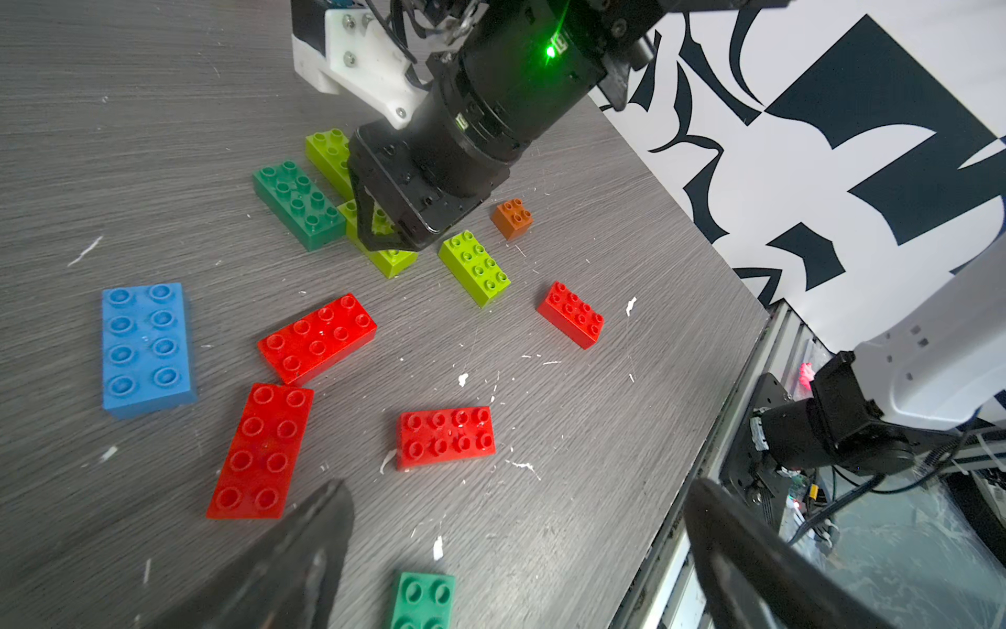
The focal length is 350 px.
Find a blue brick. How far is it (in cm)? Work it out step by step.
Pixel: (144, 333)
Opposite edges: (135, 286), (151, 411)
Span in the image = √((151 − 135)² + (411 − 286)²) = 126 px
Actual span ≈ 6.5 cm
Distance = focal length × actual span ÷ span in the image = 350 × 6.5 ÷ 126 = 18.1 cm
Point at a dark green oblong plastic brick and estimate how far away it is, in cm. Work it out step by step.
Pixel: (424, 597)
Opposite edges: (396, 600), (452, 604)
Span in the image = √((452 − 396)² + (604 − 600)²) = 56 px
Actual span ≈ 3.0 cm
Distance = focal length × actual span ÷ span in the image = 350 × 3.0 ÷ 56 = 18.8 cm
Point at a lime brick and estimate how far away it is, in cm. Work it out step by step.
Pixel: (466, 258)
Opposite edges: (458, 279), (488, 254)
Span in the image = √((488 − 458)² + (279 − 254)²) = 39 px
Actual span ≈ 3.6 cm
Distance = focal length × actual span ÷ span in the image = 350 × 3.6 ÷ 39 = 32.3 cm
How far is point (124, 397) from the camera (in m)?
0.172
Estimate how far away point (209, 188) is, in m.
0.259
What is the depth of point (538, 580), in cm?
23.9
